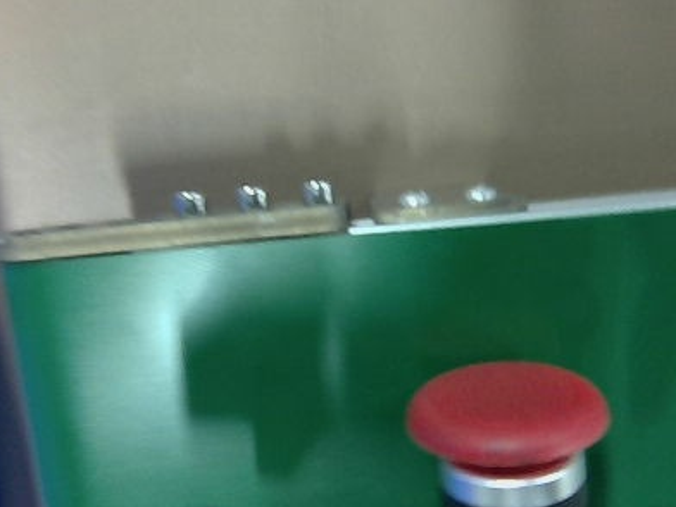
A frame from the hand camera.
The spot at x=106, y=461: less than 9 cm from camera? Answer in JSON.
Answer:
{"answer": false}
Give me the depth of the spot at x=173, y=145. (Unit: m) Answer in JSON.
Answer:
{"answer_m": 0.252}
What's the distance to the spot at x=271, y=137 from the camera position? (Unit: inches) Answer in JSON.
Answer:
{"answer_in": 9.8}
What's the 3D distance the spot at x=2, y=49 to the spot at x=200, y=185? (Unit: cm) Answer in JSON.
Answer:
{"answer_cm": 7.3}
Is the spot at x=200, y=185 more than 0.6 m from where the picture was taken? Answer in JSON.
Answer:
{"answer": false}
